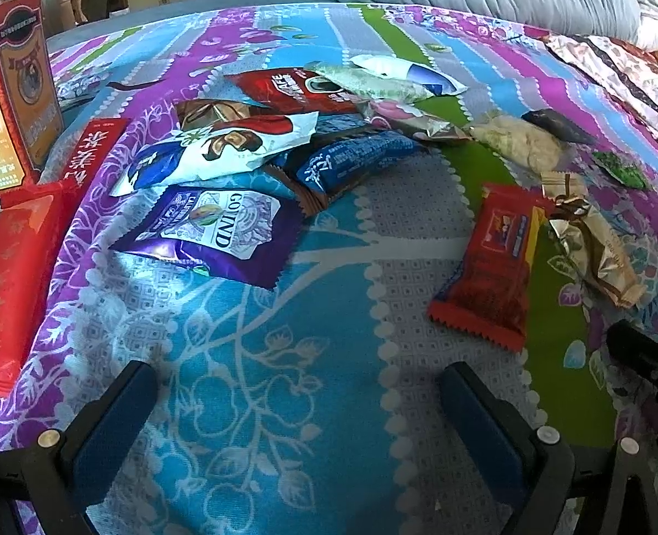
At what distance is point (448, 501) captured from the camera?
3.11 inches

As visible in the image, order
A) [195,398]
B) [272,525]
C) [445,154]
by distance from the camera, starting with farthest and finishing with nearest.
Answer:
[445,154]
[195,398]
[272,525]

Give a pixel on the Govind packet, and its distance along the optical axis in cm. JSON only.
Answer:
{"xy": [214, 236], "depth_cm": 12.0}

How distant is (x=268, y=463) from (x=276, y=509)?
15 millimetres

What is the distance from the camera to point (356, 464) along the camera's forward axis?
87 millimetres

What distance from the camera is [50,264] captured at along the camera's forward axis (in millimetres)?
110

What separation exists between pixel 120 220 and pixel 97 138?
0.307ft

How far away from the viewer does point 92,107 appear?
0.700ft

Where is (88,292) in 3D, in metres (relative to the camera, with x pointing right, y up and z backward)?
(-0.087, -0.009, -0.101)

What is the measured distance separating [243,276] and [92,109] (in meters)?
0.238

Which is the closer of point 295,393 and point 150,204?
point 295,393

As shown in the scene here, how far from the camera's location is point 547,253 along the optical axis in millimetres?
142

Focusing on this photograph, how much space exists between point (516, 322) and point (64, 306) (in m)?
0.167

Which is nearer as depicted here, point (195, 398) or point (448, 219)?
point (195, 398)

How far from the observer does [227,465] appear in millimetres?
84

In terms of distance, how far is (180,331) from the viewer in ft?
0.360

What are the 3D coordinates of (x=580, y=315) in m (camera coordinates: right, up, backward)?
(0.113, -0.021, -0.120)

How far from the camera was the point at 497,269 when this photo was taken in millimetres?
119
